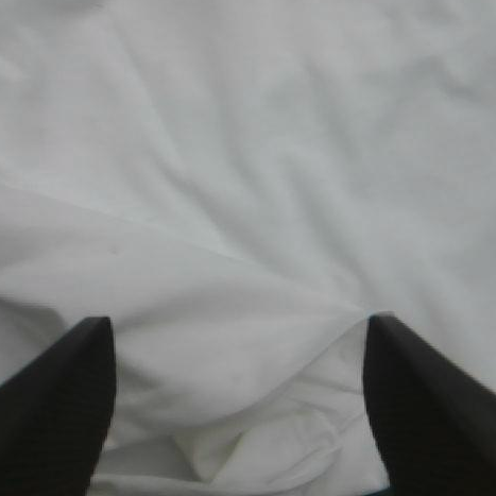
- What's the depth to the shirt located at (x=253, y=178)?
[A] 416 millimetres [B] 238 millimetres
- B
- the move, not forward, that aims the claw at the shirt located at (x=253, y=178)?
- 6 millimetres right; 3 millimetres up.
